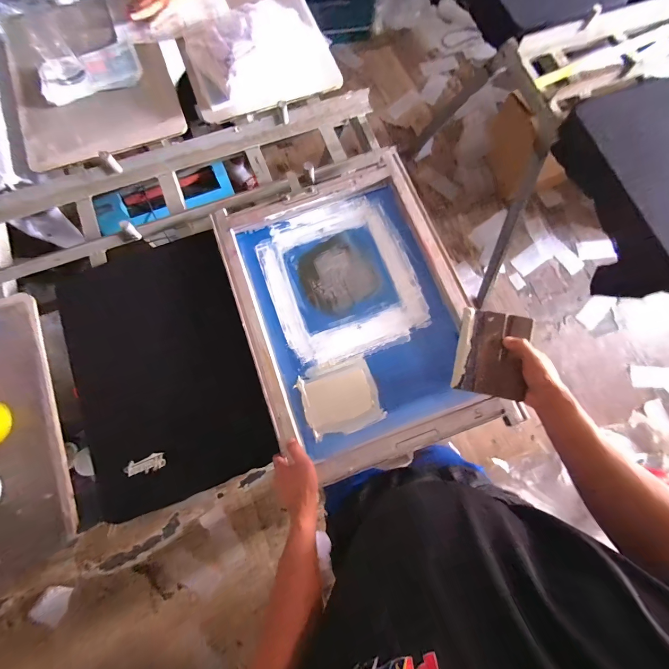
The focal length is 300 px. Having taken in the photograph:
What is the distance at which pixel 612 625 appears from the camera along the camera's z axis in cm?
18.8

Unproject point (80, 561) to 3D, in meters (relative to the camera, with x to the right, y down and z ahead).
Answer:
(-1.074, 0.959, 1.249)

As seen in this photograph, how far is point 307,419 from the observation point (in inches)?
24.42

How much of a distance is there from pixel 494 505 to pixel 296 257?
1.948 feet

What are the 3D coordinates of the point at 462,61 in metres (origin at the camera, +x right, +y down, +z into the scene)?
(0.794, -1.699, 1.837)

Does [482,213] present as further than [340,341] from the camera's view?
Yes

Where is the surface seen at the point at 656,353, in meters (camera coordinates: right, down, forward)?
(1.760, 0.106, 1.615)

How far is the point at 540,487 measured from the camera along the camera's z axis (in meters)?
0.934

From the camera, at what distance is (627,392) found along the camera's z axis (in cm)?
153.8

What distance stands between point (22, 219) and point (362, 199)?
95.1 centimetres

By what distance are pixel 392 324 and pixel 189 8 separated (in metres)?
1.139

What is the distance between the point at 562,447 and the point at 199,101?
1162mm

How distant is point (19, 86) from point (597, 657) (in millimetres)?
1526

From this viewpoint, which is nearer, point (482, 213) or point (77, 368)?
point (77, 368)

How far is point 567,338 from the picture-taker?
156.4 cm

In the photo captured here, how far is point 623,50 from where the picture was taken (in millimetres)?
900

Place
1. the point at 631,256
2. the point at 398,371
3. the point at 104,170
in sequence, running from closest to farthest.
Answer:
the point at 398,371 < the point at 104,170 < the point at 631,256

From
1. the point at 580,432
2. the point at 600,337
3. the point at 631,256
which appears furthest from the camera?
the point at 600,337

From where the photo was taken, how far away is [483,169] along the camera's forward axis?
5.401ft

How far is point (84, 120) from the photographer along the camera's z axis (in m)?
0.784

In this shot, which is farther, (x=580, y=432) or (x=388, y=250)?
(x=388, y=250)

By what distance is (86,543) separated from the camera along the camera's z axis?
1.268m

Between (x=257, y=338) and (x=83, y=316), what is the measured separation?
0.425m
